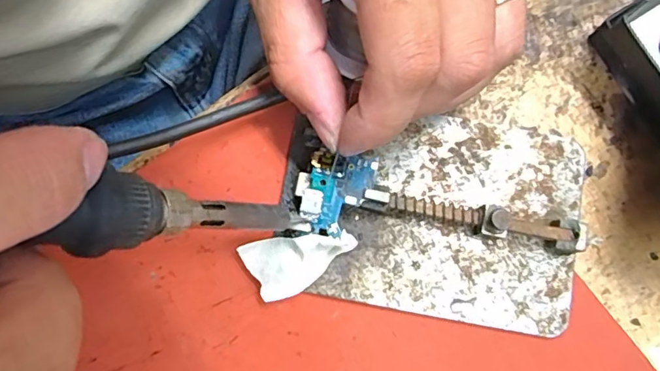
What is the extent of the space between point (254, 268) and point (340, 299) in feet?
0.118

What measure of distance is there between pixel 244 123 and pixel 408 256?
0.285ft

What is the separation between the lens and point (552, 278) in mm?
203

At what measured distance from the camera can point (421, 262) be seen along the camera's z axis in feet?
0.670

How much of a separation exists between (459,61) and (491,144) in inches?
2.78

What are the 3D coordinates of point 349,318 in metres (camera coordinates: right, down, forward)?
(0.008, 0.052, 0.204)

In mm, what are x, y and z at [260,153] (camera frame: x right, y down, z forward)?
(-29, -13, 216)

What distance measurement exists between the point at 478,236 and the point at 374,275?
0.044m

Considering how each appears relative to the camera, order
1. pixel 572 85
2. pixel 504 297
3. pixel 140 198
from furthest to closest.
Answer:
pixel 572 85 → pixel 504 297 → pixel 140 198

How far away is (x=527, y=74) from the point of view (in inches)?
8.92

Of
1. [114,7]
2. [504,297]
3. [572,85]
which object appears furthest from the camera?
[114,7]

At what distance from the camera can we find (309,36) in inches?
6.80

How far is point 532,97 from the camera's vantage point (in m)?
0.225

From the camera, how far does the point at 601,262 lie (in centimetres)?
21.2

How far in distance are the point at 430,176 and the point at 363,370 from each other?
8.1 centimetres

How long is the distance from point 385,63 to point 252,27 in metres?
0.255

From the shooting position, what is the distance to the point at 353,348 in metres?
0.202

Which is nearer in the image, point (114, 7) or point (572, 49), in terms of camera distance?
point (572, 49)

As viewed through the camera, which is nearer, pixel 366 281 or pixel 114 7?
pixel 366 281

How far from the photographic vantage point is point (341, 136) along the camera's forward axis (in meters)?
0.175

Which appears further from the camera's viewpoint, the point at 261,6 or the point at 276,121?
the point at 276,121

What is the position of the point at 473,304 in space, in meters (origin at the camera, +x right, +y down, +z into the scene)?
(0.055, 0.046, 0.201)

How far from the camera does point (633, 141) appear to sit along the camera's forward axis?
0.221 m
